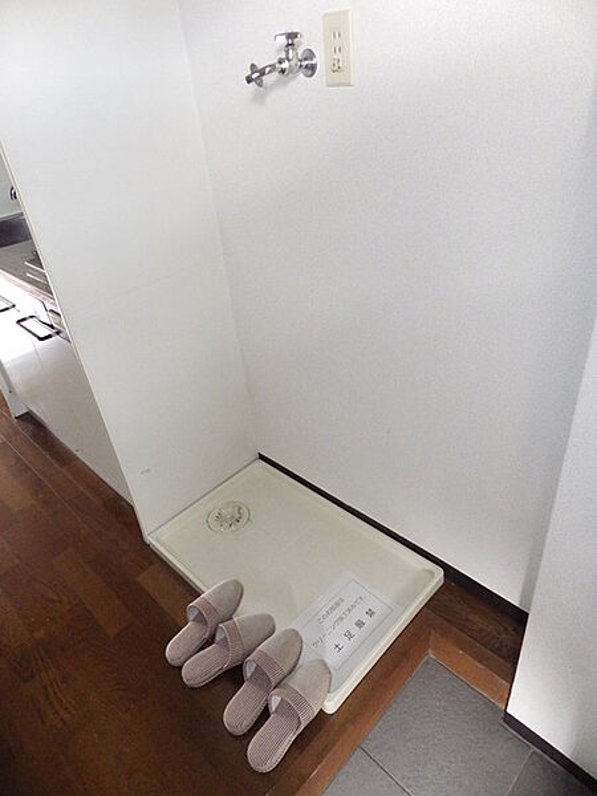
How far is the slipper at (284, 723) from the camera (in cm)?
118.1
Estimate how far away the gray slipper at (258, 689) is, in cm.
124.9
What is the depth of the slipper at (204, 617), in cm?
140.0
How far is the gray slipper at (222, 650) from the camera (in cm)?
132.7
